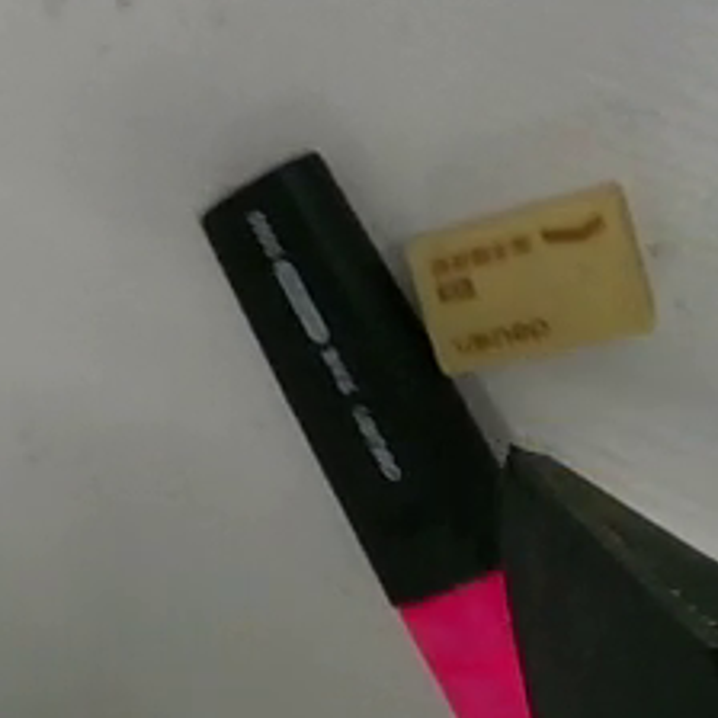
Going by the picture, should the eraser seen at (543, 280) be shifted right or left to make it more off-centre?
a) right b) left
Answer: a) right
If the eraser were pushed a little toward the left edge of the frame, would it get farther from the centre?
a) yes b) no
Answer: b) no
